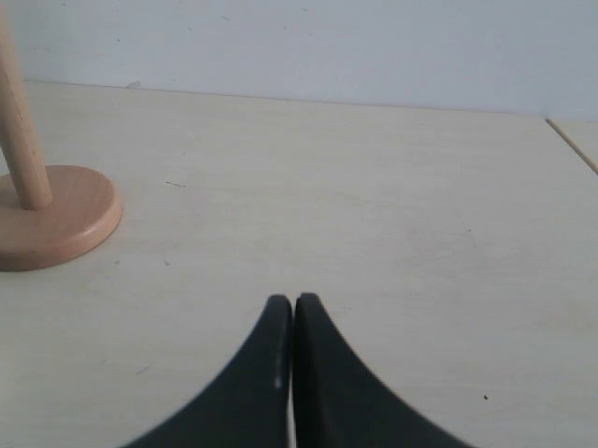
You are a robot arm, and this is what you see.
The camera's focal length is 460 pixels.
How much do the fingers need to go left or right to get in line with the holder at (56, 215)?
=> left by 19.8 cm
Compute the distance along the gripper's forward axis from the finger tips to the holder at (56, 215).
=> 26.2 cm
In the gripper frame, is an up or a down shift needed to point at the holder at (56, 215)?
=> down
